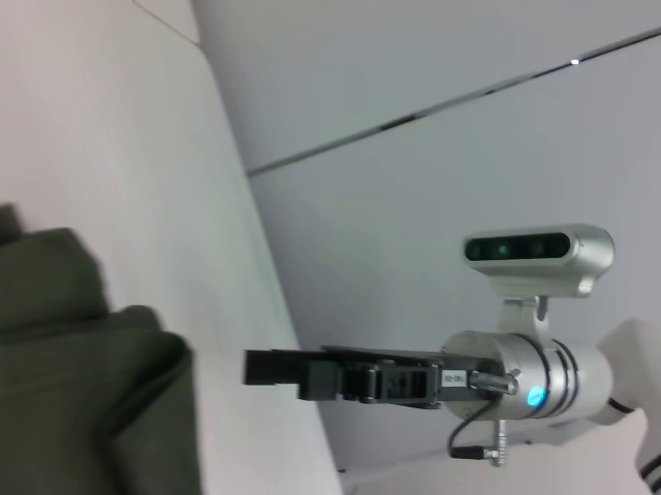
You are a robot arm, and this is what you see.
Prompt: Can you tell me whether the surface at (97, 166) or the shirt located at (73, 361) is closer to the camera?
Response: The shirt located at (73, 361)

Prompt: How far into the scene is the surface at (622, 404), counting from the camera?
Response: 505 millimetres

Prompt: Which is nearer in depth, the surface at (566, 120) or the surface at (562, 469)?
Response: The surface at (566, 120)

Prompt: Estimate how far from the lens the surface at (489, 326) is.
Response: 701 millimetres

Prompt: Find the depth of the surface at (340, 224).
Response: 723 millimetres

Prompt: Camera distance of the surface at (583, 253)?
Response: 417 millimetres

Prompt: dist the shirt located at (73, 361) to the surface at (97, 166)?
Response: 185 millimetres

